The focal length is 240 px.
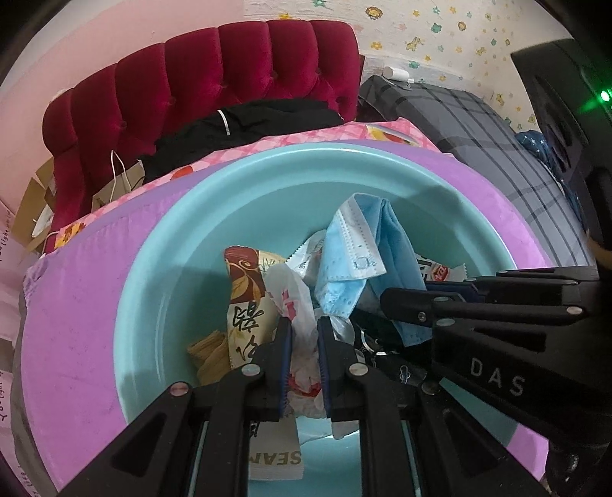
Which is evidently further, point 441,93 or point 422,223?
point 441,93

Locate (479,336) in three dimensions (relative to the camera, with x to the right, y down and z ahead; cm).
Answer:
(5.2, 2.1, 5.2)

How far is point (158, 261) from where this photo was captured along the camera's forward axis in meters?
0.115

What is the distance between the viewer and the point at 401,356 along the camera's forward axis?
125mm

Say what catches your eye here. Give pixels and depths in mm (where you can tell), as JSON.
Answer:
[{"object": "teal basin", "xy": [161, 291], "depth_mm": 118}, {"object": "folded blue face mask", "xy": [356, 252], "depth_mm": 119}, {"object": "grey plaid bed", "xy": [497, 130]}, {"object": "crumpled white plastic bag", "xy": [295, 302], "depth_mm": 110}, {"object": "brown-and-cream snack packet", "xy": [245, 298], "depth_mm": 138}, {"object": "red tufted headboard", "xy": [214, 77], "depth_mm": 544}]

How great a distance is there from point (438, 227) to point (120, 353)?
22.7 centimetres

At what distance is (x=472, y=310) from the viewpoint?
0.080 meters

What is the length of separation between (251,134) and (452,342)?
0.737 meters

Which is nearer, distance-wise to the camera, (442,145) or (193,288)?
(193,288)

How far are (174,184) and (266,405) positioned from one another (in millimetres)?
273

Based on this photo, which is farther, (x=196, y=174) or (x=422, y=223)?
(x=196, y=174)

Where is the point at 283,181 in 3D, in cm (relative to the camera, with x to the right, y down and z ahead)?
(-1.3, -5.9, 15.9)

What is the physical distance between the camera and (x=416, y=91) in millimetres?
810

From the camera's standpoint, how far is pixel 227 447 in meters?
0.042

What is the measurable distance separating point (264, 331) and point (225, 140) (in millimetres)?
681

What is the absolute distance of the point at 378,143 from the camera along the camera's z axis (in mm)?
301

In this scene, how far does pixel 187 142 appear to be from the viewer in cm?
58.7

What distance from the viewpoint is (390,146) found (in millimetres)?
299
